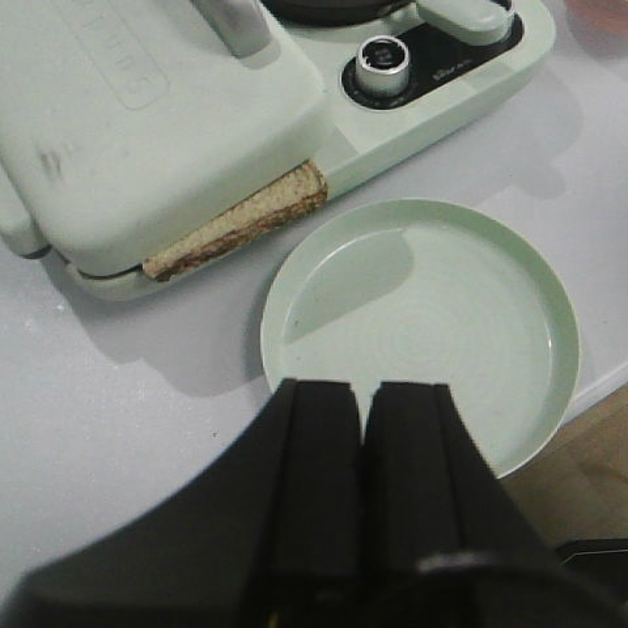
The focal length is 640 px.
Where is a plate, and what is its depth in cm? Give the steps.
Position in the image: (414, 288)
Edges: (282, 264), (576, 378)
Apparent size = sqrt((576 - 282)^2 + (378 - 264)^2) = 315 px
True size: about 18.3 cm
Distance = focal length * true size / apparent size = 640 * 18.3 / 315 = 37.2 cm
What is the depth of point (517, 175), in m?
0.45
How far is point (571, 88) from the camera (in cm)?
48.7
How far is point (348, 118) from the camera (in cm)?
39.3
